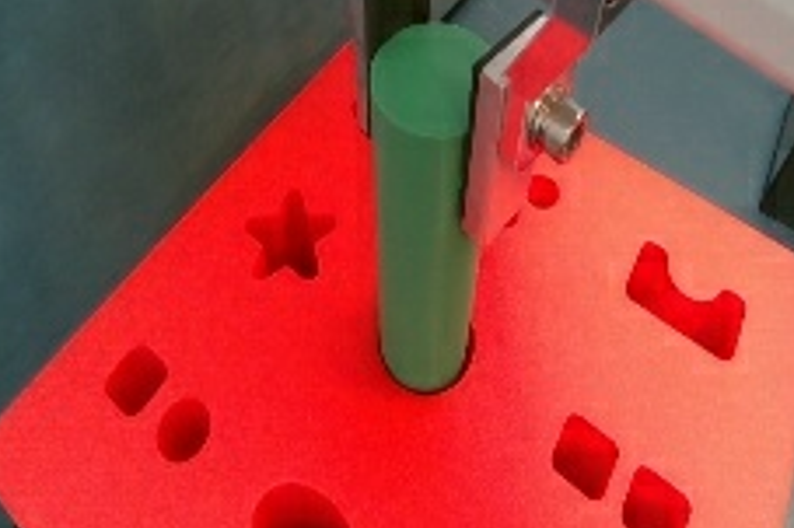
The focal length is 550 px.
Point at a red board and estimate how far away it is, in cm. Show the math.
Location: (596, 515)
Opposite edges: (73, 343), (790, 487)
Apparent size = sqrt((790 - 73)**2 + (487 - 343)**2) = 731 px
True size ~ 25.3 cm
Distance from the camera = focal length * true size / apparent size = 550 * 25.3 / 731 = 19.0 cm
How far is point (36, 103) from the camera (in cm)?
22.0
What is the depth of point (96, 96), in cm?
23.3
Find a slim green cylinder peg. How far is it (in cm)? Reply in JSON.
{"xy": [424, 78], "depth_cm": 13.1}
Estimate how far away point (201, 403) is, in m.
0.192
